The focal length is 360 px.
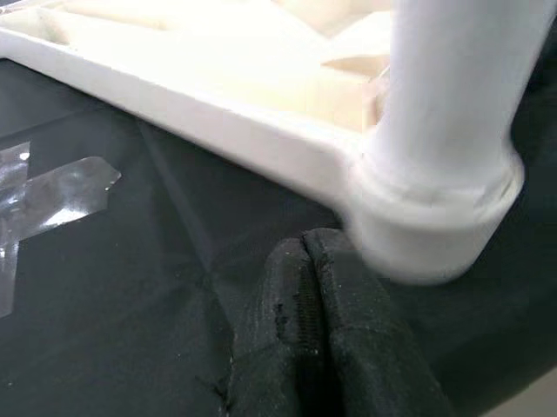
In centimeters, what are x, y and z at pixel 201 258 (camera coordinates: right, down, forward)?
(-4.0, 2.4, 17.7)

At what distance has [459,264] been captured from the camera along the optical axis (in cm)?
14.1

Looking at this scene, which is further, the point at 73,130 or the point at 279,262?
the point at 73,130

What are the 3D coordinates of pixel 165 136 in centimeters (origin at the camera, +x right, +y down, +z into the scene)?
(-8.6, -5.4, 26.1)

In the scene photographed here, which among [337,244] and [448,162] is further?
[448,162]

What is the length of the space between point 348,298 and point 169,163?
0.198m

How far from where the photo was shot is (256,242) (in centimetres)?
17.8

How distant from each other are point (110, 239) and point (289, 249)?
0.492 feet

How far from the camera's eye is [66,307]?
168 millimetres

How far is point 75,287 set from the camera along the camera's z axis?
176mm

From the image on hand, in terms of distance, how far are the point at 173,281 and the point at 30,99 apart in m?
0.288

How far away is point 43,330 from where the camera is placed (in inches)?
6.31

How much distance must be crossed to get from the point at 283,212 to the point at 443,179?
0.285 feet

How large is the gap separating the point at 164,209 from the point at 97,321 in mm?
70

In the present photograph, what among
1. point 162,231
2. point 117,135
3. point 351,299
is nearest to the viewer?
point 351,299

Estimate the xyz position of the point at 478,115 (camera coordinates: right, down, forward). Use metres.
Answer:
(0.058, -0.028, 0.106)

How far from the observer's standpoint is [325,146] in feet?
0.499

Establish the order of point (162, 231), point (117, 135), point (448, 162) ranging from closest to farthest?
point (448, 162), point (162, 231), point (117, 135)

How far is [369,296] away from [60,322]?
156 mm

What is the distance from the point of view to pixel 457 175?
11.6 centimetres

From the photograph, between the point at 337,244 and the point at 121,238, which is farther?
the point at 121,238

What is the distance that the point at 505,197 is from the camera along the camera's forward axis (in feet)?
0.402

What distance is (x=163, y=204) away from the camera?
210mm
